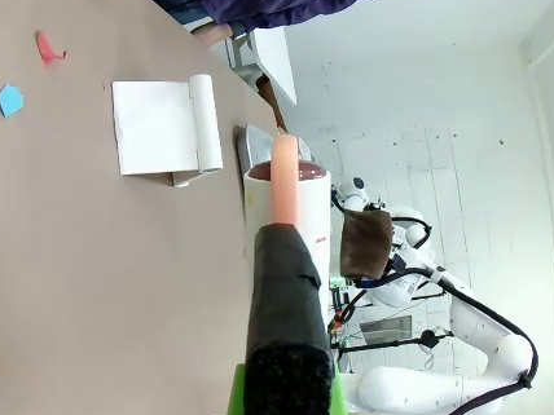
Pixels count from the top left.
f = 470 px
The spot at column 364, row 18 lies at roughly 3487 millimeters from the camera.
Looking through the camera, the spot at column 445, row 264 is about 3811 millimeters away.
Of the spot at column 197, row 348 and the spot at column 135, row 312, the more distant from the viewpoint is the spot at column 197, row 348.
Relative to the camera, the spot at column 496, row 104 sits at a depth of 3691 millimeters.
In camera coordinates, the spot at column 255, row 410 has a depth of 101 millimeters.
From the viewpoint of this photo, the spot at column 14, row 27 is 322 millimeters away.
